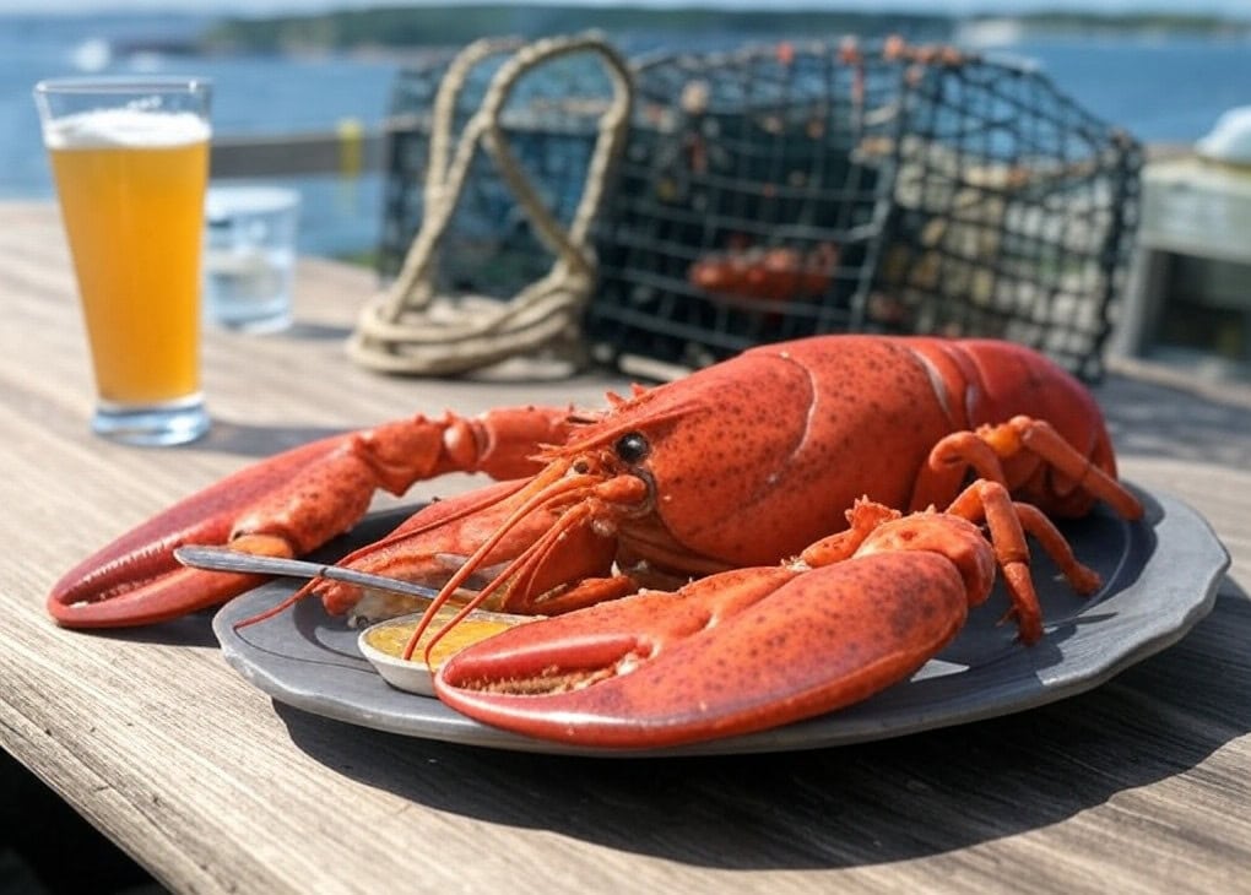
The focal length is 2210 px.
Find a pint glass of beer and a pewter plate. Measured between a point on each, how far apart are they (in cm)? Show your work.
Pint glass of beer: at (135, 243), depth ≈ 95.4 cm
Pewter plate: at (933, 699), depth ≈ 65.5 cm
Gap in the image plane ≈ 34.4 cm
Depth gap = 95.4 − 65.5 = 29.9 cm
Distance = √(gap in the image plane² + depth gap²) = √(34.4² + 29.9²) = 45.6 cm
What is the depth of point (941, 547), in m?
0.684
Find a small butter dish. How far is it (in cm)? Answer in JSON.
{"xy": [447, 646], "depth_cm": 68.2}
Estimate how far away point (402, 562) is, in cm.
73.4
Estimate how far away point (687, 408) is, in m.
0.781
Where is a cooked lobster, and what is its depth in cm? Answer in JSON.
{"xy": [665, 509], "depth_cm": 77.1}
